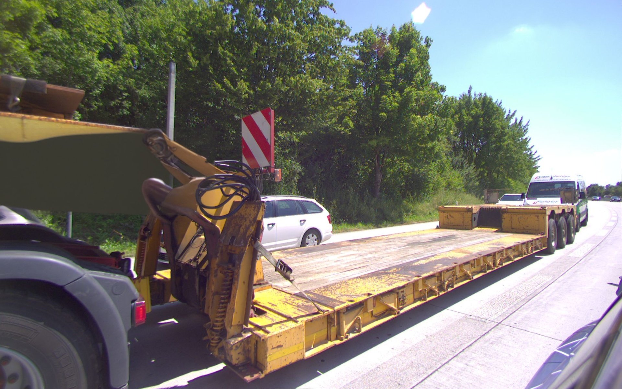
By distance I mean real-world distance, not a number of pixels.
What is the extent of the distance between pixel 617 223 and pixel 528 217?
1287 cm

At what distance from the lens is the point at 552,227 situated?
318 inches

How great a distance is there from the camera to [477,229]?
29.3 ft

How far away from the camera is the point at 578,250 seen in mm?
8440

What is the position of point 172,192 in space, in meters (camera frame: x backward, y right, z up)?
(-2.17, -0.91, -0.01)

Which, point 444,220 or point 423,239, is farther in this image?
point 444,220

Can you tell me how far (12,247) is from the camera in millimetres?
2632

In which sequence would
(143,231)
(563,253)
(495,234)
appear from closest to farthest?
(143,231), (495,234), (563,253)

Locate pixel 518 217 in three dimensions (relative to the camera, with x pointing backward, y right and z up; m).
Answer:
(-8.30, 5.45, -0.65)

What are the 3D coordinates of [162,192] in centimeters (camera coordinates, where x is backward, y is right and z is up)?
(-211, -95, -1)

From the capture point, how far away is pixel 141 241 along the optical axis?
406cm

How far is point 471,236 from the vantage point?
711 centimetres

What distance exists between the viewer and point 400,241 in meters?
6.49

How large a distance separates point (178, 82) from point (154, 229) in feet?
6.78

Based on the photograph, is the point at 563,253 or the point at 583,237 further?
the point at 583,237

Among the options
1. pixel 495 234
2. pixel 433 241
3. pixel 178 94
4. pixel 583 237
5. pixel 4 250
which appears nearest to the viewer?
pixel 178 94

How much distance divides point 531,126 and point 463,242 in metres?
41.2

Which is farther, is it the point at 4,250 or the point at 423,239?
the point at 423,239

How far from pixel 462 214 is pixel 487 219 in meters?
0.72

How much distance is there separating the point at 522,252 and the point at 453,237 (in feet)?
4.42

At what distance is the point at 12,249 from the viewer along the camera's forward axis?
2636mm

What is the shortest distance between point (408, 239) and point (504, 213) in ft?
12.0

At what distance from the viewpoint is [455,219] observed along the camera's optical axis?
953 centimetres
